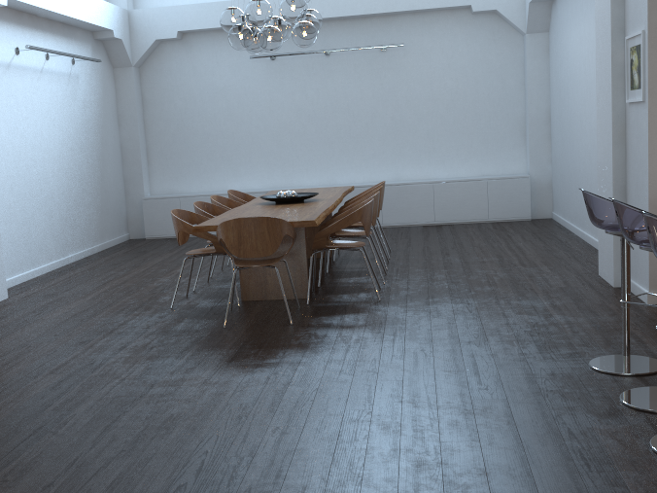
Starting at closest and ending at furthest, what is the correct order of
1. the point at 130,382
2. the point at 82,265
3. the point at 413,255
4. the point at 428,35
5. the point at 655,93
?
the point at 130,382
the point at 655,93
the point at 413,255
the point at 82,265
the point at 428,35

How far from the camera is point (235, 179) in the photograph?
42.5ft

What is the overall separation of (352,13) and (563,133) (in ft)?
11.1

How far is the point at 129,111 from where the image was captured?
1266 centimetres

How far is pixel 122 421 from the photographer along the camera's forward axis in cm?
443

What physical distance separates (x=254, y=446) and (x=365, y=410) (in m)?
0.69

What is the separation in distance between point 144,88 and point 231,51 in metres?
1.45

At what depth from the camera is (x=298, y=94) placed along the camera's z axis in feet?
41.6

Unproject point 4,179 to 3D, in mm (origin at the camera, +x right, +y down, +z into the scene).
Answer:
(-3461, -717, 9045)

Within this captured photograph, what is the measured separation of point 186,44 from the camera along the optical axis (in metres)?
12.7

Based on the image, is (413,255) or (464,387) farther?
(413,255)

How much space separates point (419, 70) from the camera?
12480 millimetres

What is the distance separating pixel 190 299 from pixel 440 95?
6.12m

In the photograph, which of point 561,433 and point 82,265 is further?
point 82,265

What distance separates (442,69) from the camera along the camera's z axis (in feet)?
40.8

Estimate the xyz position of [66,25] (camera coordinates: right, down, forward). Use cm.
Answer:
(-336, -283, 1093)

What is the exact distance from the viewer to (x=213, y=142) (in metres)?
12.9

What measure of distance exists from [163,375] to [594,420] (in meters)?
2.54

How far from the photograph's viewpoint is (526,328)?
5.97 meters

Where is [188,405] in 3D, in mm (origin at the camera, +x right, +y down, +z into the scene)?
(-763, 866, 4635)

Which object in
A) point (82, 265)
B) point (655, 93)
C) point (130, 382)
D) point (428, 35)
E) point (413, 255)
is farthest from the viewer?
point (428, 35)

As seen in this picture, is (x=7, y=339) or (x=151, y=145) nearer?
(x=7, y=339)

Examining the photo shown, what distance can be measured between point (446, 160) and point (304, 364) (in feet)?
25.4
